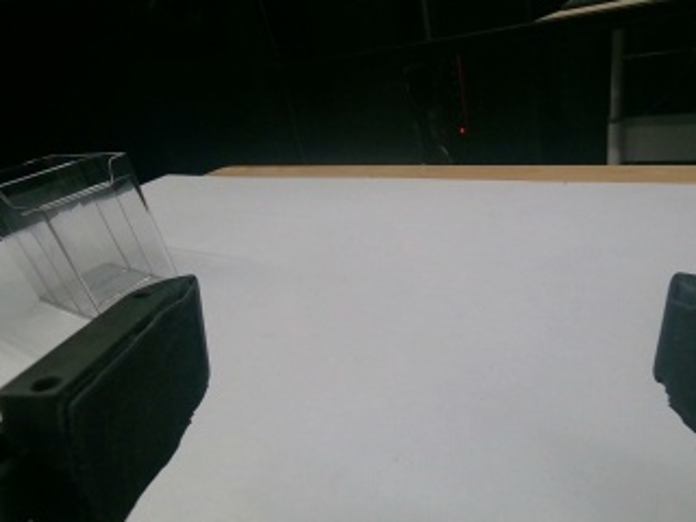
Query: How far from the camera would you say pixel (253,349) is? [cm] A rough figure will do. Number only.
Result: 26
Query: Of pixel (694,494) and pixel (238,103), which is a longer way from the camera?
Result: pixel (238,103)
Query: Pixel (344,109) is further than pixel (688,322) by how much? [cm] A rough figure will do. Number only.
Result: 166
Query: From where this photo was taken, how far away is pixel (431,494)? [cm] A rough figure will do. Number only.
Result: 16
